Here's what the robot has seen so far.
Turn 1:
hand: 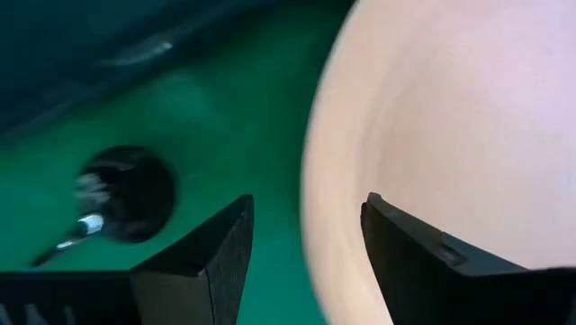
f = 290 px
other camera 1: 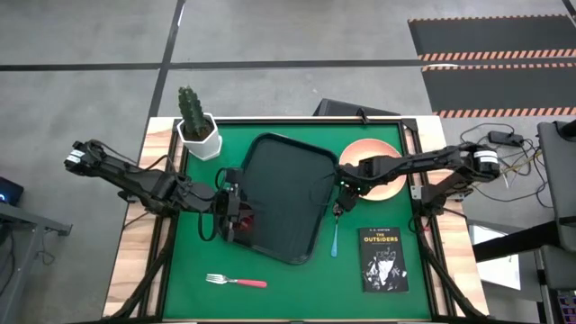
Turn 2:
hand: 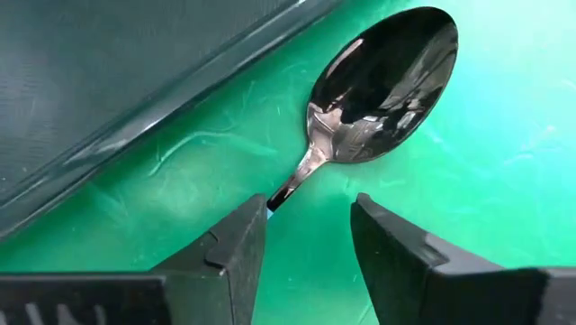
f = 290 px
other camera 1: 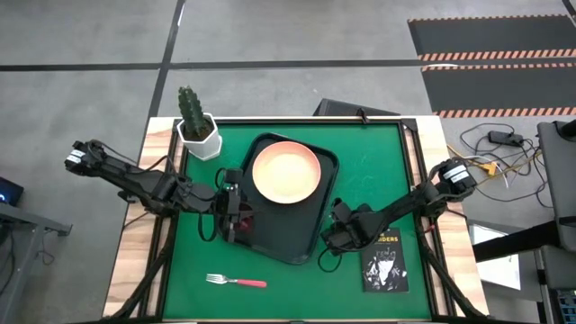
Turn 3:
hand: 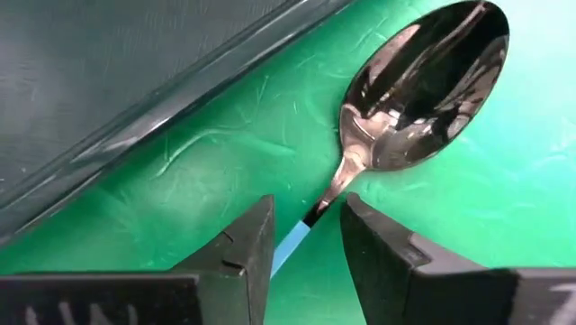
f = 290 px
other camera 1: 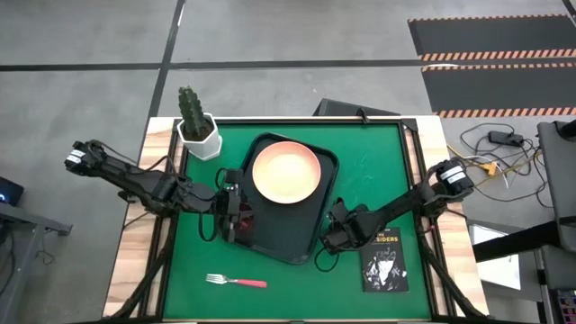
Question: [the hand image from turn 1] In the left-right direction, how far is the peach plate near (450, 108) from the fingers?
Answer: right: 69 millimetres

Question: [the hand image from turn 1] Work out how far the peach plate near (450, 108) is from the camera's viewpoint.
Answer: 141 millimetres

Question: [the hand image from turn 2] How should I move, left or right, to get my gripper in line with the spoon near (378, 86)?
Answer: right

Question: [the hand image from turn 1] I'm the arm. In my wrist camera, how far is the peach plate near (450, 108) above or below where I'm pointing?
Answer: up: 30 millimetres

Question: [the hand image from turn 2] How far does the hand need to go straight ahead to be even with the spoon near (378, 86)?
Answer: 14 millimetres

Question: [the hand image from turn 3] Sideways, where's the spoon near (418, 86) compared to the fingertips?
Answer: right: 37 millimetres

